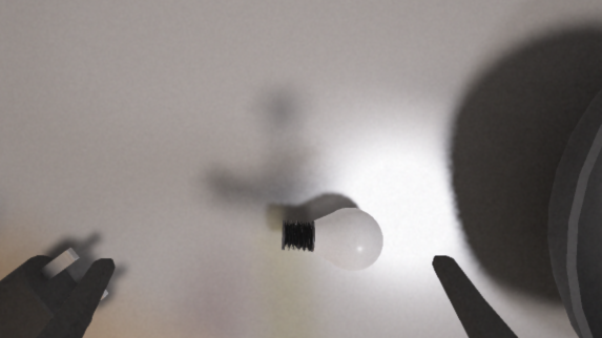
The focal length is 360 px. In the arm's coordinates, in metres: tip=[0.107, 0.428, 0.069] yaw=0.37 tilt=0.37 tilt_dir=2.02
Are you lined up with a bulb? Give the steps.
Bulb: pixel (338, 238)
Spot straight below the gripper: (276, 196)
Error right in the image ≈ 0.025 m
Error up in the image ≈ -0.012 m
Image right, in the arm's axes = (cos(yaw), sin(yaw)) = (cos(0.37), sin(0.37)) = (0.932, 0.362)
Image up, in the arm's axes = (-sin(yaw), cos(yaw)) = (-0.362, 0.932)
Move = error right * image right + error up * image up = 0.025 * (0.932, 0.362) + (-0.012) * (-0.362, 0.932) = (0.028, -0.002) m
Goal = tip + move = (0.107, 0.428) + (0.028, -0.002) = (0.135, 0.426) m
Length of the move = sqrt(0.028^2 + (-0.002)^2) = 0.028 m
Lined up (within 0.02 m)? 0.028 >= 0.02, so no
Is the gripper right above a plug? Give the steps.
Plug: pixel (19, 308)
Spot straight below the gripper: (276, 196)
Error right in the image ≈ -0.115 m
Error up in the image ≈ -0.044 m
Image right, in the arm's axes = (cos(yaw), sin(yaw)) = (cos(0.37), sin(0.37)) = (0.932, 0.362)
Image up, in the arm's axes = (-sin(yaw), cos(yaw)) = (-0.362, 0.932)
Move = error right * image right + error up * image up = -0.115 * (0.932, 0.362) + (-0.044) * (-0.362, 0.932) = (-0.091, -0.083) m
Goal = tip + move = (0.107, 0.428) + (-0.091, -0.083) = (0.016, 0.345) m
Length of the move = sqrt((-0.091)^2 + (-0.083)^2) = 0.123 m
Lined up (within 0.02 m)? 0.123 >= 0.02, so no
